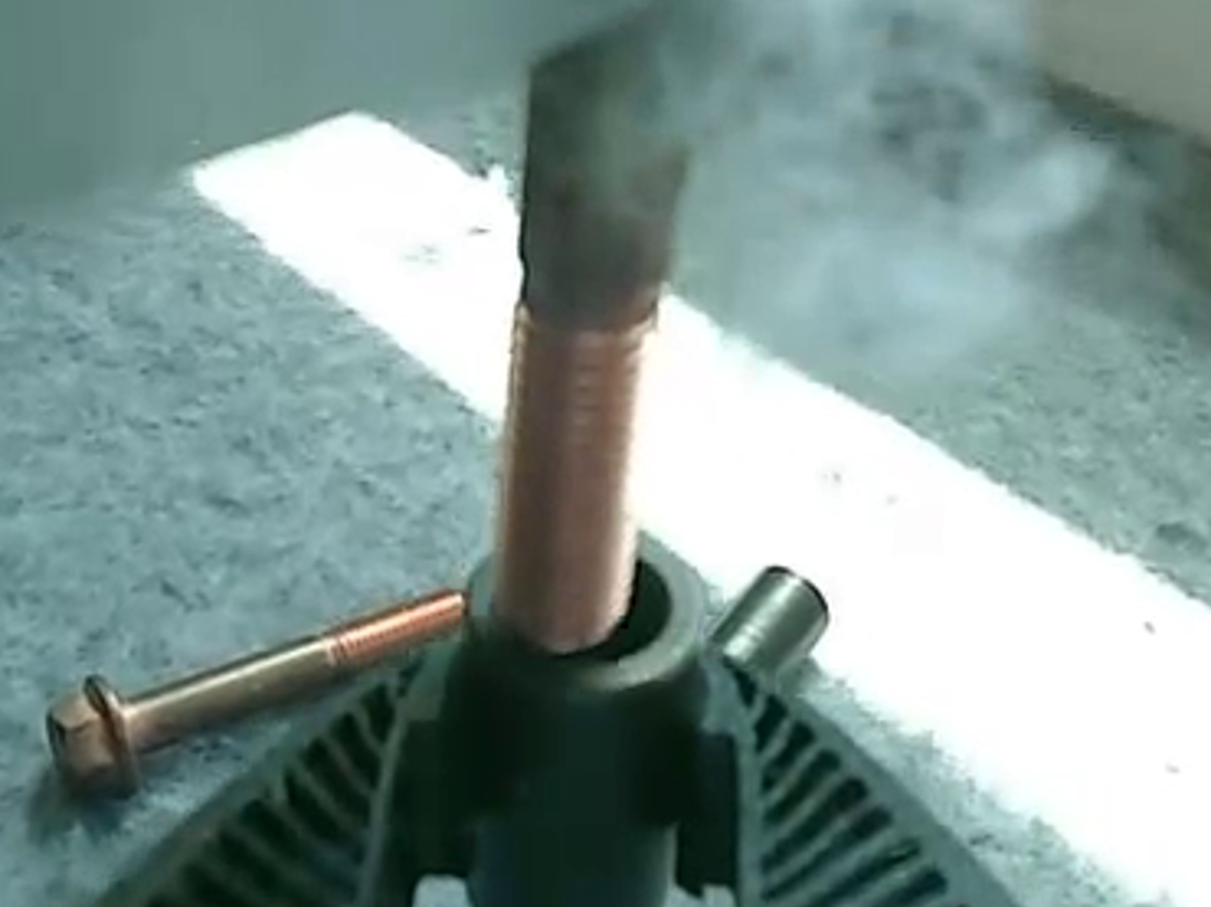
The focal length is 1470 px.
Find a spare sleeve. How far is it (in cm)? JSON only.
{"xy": [770, 613], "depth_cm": 27.1}
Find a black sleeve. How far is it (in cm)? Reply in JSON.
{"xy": [564, 767], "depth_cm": 11.5}
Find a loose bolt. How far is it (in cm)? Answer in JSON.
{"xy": [243, 685], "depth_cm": 25.2}
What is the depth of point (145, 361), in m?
0.324
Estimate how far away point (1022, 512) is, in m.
0.322
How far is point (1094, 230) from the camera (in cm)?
41.6
